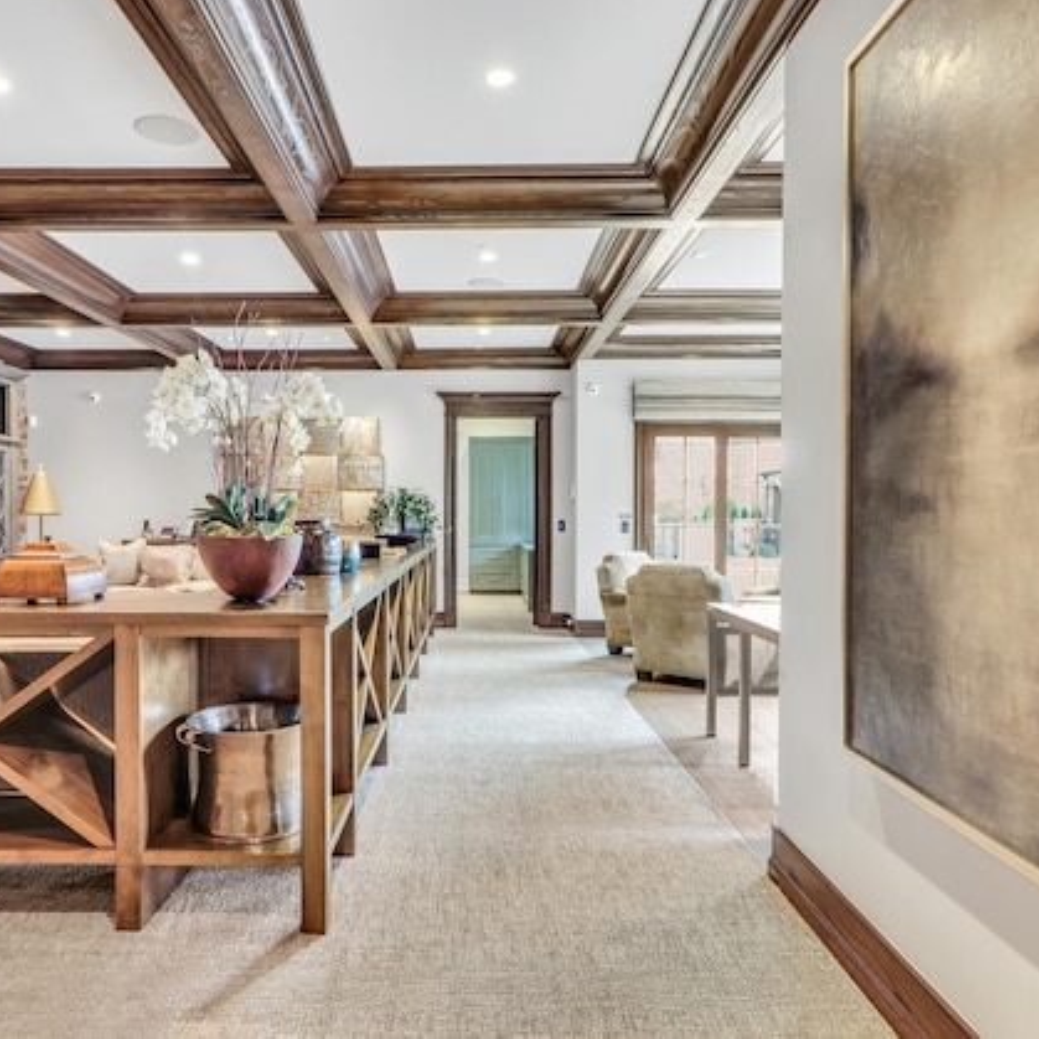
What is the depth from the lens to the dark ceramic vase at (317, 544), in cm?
325.0
